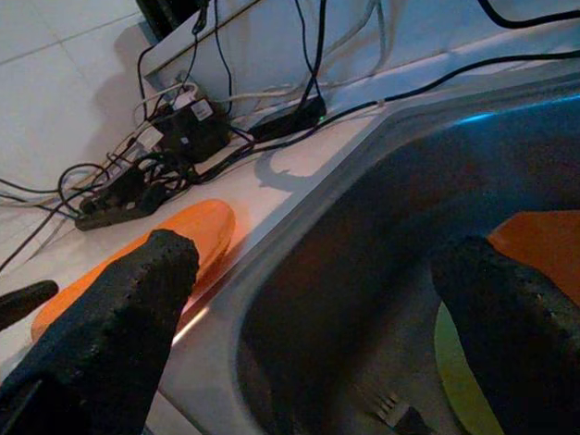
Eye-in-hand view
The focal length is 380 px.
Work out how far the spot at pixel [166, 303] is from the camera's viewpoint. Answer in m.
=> ~0.082 m
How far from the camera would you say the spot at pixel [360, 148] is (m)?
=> ~0.428 m
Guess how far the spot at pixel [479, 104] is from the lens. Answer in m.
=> ~0.376 m
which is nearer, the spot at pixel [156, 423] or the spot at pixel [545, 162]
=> the spot at pixel [156, 423]
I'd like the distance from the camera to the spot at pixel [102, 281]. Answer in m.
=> ~0.074 m
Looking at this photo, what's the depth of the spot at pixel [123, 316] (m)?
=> ~0.066 m
